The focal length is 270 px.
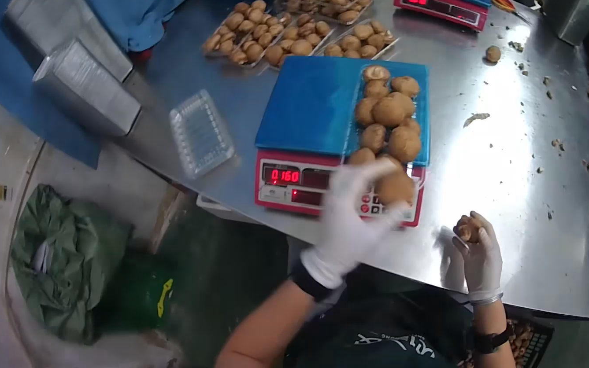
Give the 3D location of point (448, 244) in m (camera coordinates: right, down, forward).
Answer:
(0.278, 0.116, 0.430)

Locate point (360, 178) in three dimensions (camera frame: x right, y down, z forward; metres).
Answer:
(0.072, -0.006, 0.292)

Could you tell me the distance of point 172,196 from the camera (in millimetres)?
1481

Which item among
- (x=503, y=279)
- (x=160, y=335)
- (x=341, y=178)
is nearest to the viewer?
(x=341, y=178)

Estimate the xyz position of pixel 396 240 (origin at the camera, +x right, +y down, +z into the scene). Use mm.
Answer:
(178, 102, 451)

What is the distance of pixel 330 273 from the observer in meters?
0.303

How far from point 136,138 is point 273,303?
0.638 metres

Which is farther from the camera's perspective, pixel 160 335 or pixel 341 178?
pixel 160 335

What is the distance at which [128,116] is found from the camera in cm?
70.4

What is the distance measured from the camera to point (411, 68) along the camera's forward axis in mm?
439

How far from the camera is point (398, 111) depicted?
36.7 centimetres

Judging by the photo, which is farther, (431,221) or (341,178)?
(431,221)

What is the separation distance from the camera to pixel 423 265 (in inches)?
16.74

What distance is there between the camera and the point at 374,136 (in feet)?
1.217

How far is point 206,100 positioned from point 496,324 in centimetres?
78.0

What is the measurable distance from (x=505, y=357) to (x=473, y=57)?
2.398 ft

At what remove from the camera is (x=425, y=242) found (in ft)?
1.442

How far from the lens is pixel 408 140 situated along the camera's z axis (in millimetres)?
345

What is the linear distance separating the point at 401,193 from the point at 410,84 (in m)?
0.228

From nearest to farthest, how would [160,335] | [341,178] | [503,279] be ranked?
[341,178] → [503,279] → [160,335]

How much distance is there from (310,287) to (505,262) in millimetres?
385

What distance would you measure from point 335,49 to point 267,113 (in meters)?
0.279
